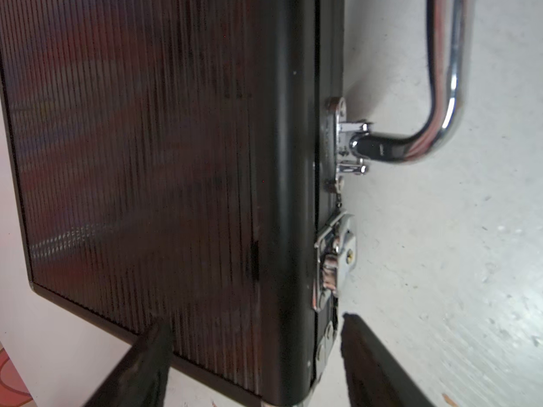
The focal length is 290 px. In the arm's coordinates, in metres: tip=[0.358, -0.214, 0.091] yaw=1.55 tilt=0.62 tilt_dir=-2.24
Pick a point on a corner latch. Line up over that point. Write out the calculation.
Corner latch: pixel (331, 263)
Spot straight below the gripper: (261, 322)
Offset right in the picture ≈ 0.020 m
Offset up in the picture ≈ 0.018 m
Picture right, in the arm's axes = (cos(yaw), sin(yaw)) = (cos(1.55), sin(1.55)) = (0.021, 1.000)
Picture up, in the arm's axes = (-sin(yaw), cos(yaw)) = (-1.000, 0.021)
Move = offset right × picture right + offset up × picture up = 0.020 × (0.021, 1.000) + 0.018 × (-1.000, 0.021) = (-0.018, 0.020) m
New position = tip + move = (0.358, -0.214) + (-0.018, 0.020) = (0.340, -0.194) m
Distance to move = √((-0.018)² + 0.020²) = 0.027 m
Lined up before moving (within 0.02 m)? 0.027 ≥ 0.02, so no
